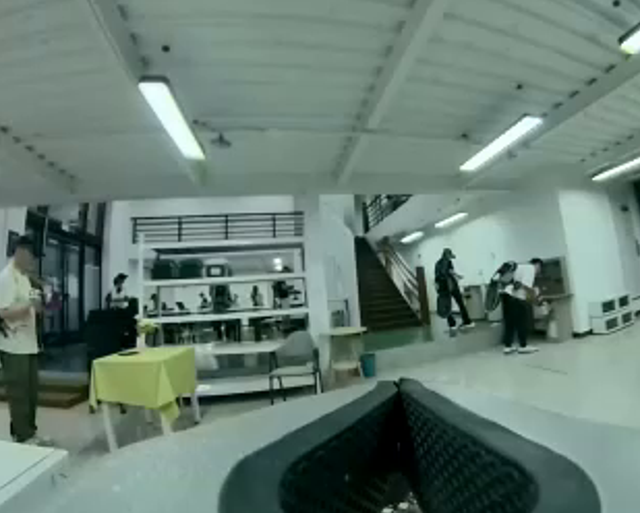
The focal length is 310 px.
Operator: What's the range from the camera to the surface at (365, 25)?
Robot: 5.7 feet
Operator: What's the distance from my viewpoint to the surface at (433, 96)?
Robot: 8.1 feet
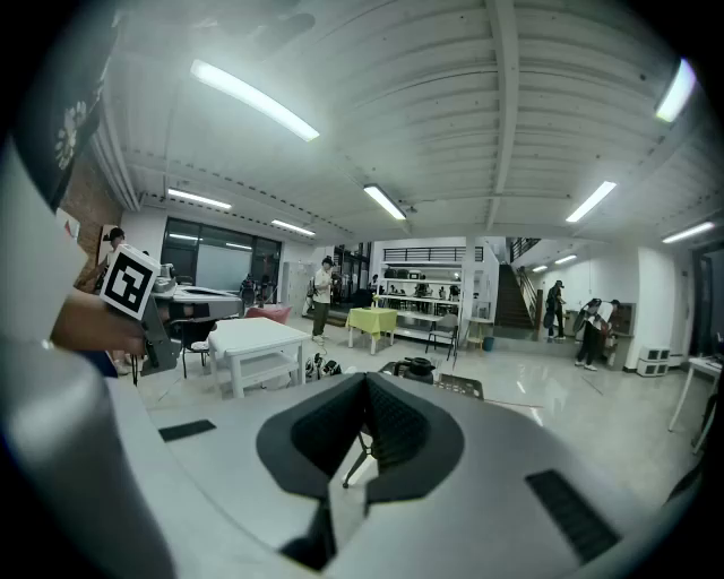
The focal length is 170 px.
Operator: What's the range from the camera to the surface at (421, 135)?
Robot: 4.6 feet
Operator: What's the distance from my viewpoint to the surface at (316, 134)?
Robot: 3.8 feet
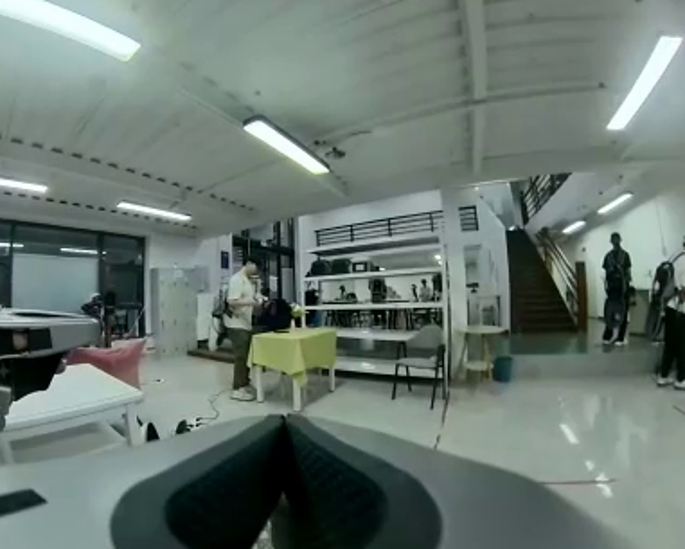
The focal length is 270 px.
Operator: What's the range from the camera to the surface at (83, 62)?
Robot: 3.5 feet
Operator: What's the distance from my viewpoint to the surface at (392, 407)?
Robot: 8.5 feet
